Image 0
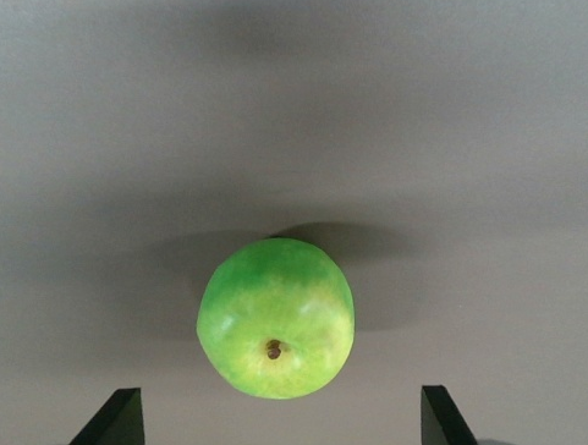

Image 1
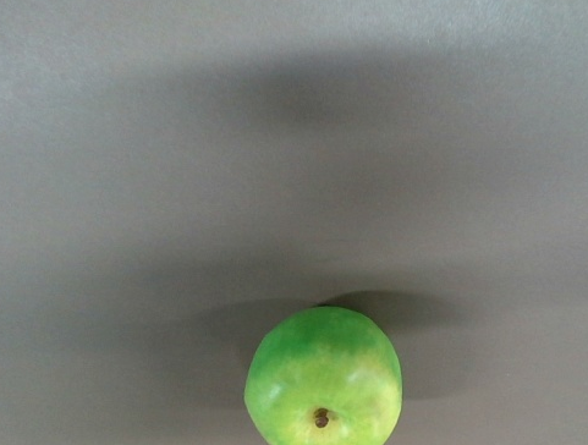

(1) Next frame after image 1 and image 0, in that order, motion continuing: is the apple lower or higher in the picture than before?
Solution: higher
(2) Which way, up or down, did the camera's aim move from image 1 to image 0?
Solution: down
